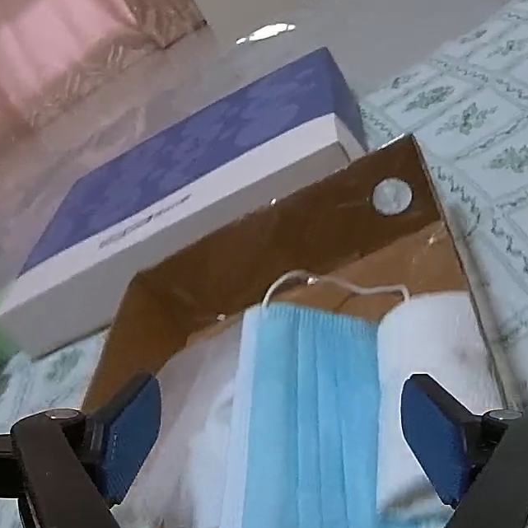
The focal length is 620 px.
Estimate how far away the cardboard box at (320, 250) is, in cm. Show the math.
Actual span ≈ 22.0 cm
Edge pixels: (116, 315), (443, 212)
Apparent span = √((443 - 116)² + (315 - 212)²) = 343 px
Distance from the camera = focal length × actual span / apparent span = 620 × 22.0 / 343 = 39.8 cm
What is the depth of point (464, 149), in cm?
44.1
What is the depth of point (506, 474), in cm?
7.5
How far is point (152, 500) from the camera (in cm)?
25.1
